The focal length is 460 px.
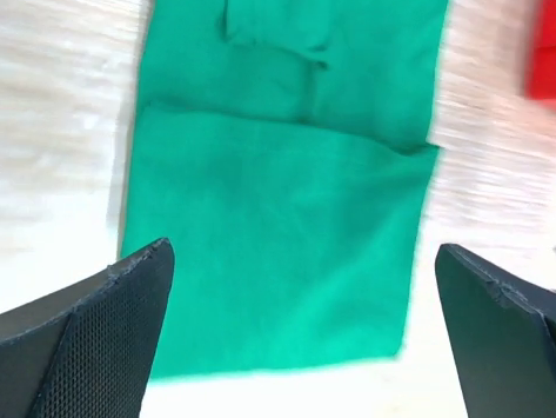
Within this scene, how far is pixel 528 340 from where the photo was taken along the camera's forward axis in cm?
8.6

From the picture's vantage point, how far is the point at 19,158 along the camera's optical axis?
0.821 feet

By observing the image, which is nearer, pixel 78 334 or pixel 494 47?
pixel 78 334

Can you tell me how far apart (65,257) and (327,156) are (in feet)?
0.566

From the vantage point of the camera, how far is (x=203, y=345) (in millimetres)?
287

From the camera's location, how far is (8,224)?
0.829 ft

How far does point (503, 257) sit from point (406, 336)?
5.61 inches

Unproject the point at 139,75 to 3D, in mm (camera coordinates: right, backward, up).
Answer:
(-78, -266, 75)

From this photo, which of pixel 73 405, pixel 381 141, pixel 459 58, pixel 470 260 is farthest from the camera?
pixel 459 58

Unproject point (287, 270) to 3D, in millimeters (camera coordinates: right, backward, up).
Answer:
(7, -313, -41)

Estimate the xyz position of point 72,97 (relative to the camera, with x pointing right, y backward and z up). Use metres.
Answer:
(-0.110, -0.256, 0.060)

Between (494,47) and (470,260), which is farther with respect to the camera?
(494,47)

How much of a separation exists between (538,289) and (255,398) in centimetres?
26.7

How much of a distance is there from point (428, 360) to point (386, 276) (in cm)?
10.8

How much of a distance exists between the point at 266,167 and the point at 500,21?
10.10 inches

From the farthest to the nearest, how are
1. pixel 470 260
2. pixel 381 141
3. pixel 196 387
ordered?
pixel 381 141 → pixel 196 387 → pixel 470 260

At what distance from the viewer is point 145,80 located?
10.50 inches

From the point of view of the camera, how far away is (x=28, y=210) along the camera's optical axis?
255mm

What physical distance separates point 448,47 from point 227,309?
0.872ft

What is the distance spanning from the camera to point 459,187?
0.386 metres

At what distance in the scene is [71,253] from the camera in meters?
0.267

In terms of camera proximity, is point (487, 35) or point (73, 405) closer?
point (73, 405)

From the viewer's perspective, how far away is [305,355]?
31.1cm
